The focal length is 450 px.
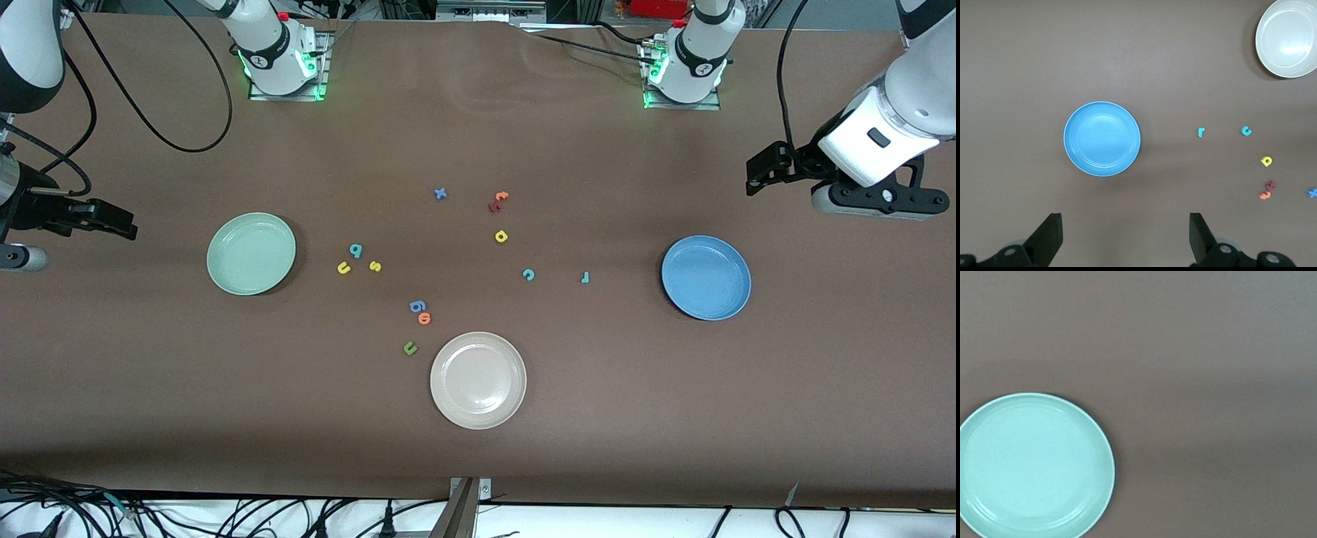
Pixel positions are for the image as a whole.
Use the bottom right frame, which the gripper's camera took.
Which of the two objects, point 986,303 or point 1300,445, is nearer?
point 986,303

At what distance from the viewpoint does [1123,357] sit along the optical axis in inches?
20.89

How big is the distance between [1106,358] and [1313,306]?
0.250 meters

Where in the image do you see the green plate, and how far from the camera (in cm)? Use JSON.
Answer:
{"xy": [1031, 470], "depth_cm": 53.8}

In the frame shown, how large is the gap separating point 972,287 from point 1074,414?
18.6 centimetres

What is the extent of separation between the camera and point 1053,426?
20.88 inches

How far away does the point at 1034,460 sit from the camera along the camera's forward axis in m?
0.536

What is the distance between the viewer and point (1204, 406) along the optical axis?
1.839ft

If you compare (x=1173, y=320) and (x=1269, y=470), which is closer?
(x=1173, y=320)

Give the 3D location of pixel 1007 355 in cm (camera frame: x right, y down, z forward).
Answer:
(-15.2, -5.7, 50.6)

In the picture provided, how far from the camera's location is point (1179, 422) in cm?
56.0

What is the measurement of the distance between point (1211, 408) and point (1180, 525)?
0.512 ft

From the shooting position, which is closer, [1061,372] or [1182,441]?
[1061,372]

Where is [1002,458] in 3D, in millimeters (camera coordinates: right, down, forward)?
(-164, 66, 528)

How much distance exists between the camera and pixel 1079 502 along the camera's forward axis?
1.812 ft

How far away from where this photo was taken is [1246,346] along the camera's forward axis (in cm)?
55.4

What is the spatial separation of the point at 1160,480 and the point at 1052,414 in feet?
0.522

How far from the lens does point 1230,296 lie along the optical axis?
537 millimetres
